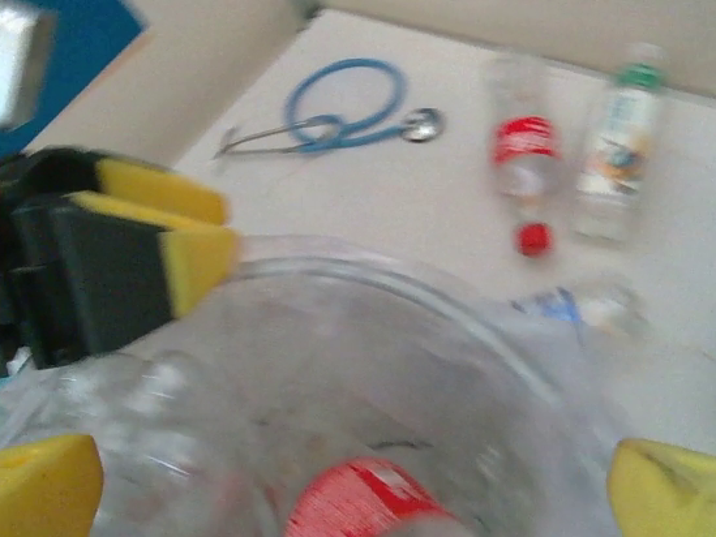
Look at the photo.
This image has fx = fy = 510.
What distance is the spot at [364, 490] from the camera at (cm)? Looking through the camera, the spot at [364, 490] is about 18.9 centimetres away.
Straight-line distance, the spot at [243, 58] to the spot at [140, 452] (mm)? The straight-line distance between the spot at [243, 58] and the spot at [140, 452] is 745 millimetres.
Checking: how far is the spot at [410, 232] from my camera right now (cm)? The depth of the spot at [410, 232] is 54.0 centimetres.
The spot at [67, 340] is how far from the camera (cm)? Along the camera's viewing axis, the spot at [67, 340] is 18.9 centimetres out.
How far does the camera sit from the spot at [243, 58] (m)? The distance between the lens and the spot at [243, 58] is 0.813 metres.
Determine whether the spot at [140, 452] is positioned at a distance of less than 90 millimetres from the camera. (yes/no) no
